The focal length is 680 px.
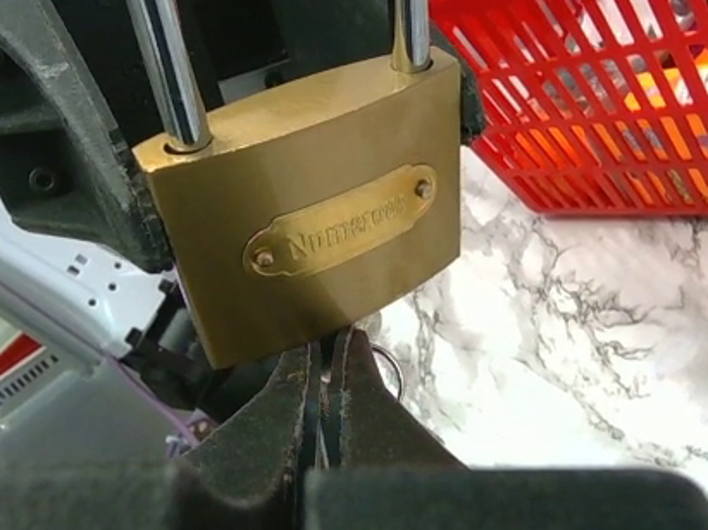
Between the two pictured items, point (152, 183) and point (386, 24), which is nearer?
point (152, 183)

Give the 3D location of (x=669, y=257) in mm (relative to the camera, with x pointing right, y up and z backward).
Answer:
(214, 5, -454)

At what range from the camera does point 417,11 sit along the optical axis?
0.355 feet

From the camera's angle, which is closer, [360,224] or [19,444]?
[360,224]

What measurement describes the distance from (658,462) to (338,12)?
1.088ft

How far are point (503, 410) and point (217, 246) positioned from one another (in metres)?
0.384

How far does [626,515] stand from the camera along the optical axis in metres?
0.032

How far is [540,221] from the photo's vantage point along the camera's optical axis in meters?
0.552

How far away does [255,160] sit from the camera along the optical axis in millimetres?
104

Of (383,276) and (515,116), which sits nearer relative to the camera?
(383,276)

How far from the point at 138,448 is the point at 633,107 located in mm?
568

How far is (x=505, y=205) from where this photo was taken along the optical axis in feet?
1.941

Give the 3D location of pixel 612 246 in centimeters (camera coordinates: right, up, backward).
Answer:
(18.8, 1.3, -49.0)

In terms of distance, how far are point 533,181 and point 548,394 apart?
6.32 inches

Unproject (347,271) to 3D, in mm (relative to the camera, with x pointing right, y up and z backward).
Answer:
(-1, -1, -124)

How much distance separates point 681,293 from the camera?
0.432 m

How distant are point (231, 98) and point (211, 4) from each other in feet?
0.084

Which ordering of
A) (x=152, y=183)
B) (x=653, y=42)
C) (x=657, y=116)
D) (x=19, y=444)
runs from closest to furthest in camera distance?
(x=152, y=183)
(x=653, y=42)
(x=657, y=116)
(x=19, y=444)

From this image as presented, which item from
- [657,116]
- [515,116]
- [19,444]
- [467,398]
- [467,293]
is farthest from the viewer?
[19,444]

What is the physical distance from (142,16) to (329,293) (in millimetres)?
57

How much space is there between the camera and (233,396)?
561mm

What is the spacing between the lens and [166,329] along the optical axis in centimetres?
51.7

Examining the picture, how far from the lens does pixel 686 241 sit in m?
0.455
